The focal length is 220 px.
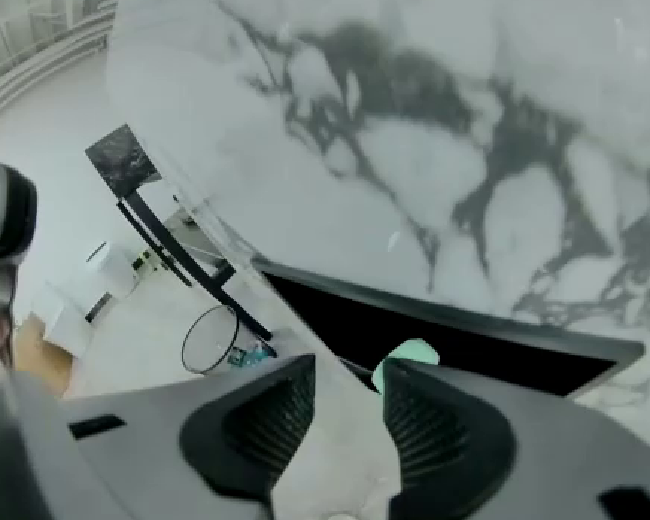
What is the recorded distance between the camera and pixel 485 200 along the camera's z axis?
0.05m

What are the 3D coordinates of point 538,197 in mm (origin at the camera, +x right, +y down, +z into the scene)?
(54, -16, 41)

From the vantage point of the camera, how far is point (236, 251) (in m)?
0.22

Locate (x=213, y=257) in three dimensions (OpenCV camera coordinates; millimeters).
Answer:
(-398, -9, 780)

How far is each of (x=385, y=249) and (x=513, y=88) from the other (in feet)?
0.24

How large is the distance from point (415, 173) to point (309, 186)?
46mm

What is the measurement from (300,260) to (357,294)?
1.73 inches

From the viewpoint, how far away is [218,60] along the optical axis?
6.4cm

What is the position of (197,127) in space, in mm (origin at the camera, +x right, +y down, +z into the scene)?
(-70, -70, 104)

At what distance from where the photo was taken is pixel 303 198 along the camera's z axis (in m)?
0.10

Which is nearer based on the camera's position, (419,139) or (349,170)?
(419,139)

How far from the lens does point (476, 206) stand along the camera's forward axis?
5.5 cm

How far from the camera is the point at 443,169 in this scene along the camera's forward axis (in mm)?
53

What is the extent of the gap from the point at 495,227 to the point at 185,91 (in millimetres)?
145

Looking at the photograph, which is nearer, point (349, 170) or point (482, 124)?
point (482, 124)

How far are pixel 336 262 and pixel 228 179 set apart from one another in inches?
3.14

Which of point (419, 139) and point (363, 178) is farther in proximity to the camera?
point (363, 178)

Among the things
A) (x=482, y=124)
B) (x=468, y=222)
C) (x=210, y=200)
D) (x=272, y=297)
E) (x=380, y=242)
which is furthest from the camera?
(x=272, y=297)

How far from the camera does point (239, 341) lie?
0.69 metres

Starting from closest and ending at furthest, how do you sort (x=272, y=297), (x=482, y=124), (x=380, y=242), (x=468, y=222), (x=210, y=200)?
1. (x=482, y=124)
2. (x=468, y=222)
3. (x=380, y=242)
4. (x=210, y=200)
5. (x=272, y=297)

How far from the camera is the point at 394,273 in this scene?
103 mm

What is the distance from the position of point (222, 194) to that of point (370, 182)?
4.41 inches

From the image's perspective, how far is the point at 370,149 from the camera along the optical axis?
62 millimetres
